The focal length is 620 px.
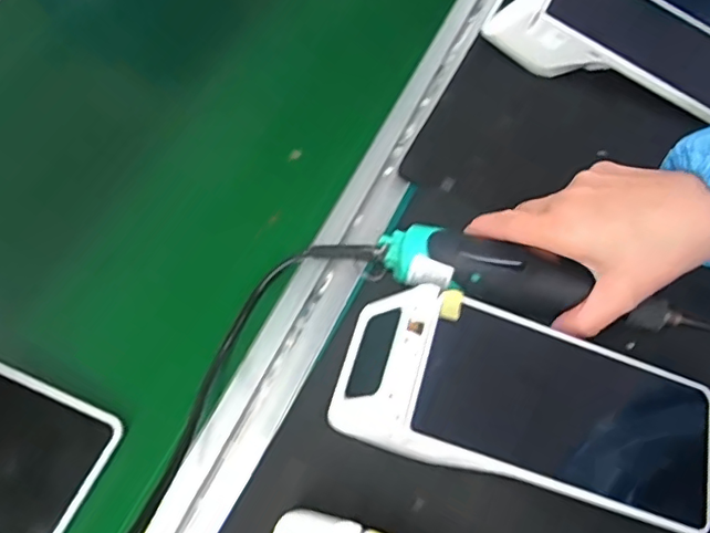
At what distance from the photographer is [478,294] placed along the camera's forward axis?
14.59 inches

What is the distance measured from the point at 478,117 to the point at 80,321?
1.229 m

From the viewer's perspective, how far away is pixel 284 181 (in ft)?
4.570

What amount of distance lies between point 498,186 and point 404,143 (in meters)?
0.087

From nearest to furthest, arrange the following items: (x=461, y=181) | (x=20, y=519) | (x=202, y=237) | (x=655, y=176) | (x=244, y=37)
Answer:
(x=655, y=176) < (x=20, y=519) < (x=461, y=181) < (x=244, y=37) < (x=202, y=237)

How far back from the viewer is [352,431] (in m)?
0.340

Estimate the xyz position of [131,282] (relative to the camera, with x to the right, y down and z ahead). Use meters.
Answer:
(-0.504, 0.033, 1.471)

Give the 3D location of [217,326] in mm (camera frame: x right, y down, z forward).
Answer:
(-312, 135, 1476)

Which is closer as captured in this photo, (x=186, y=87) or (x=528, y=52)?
(x=528, y=52)

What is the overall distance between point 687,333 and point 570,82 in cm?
21.0

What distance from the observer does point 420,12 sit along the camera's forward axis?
3.784 feet

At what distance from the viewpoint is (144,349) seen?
147.5cm

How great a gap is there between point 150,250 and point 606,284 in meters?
1.284

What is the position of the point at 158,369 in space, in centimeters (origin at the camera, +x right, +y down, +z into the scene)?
(-44.1, 23.1, 147.9)

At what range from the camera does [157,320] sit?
4.827ft

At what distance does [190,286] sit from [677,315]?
1235 millimetres

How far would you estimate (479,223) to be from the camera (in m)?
0.386

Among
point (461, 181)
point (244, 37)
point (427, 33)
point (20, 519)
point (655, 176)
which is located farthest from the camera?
point (244, 37)

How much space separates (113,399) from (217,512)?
46.67 inches

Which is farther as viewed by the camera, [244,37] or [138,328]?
[138,328]

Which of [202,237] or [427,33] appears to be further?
[202,237]

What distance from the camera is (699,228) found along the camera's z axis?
0.308m

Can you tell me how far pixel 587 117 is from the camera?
46.3cm
